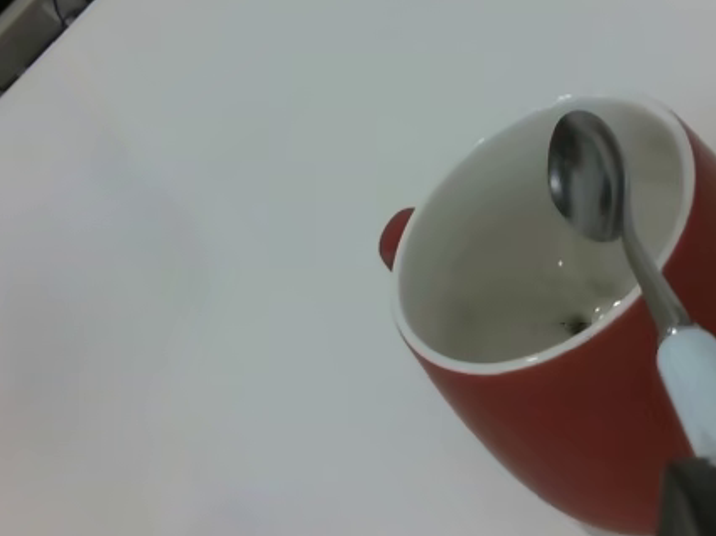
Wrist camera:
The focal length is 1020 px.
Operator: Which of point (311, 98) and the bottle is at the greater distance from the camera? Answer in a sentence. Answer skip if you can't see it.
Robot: skip
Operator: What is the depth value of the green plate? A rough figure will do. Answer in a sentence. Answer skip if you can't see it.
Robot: skip
Operator: Do you think the spoon or point (424, 81) is closer to the camera? Tell me briefly. Answer skip if you can't see it.
Robot: The spoon, I think.
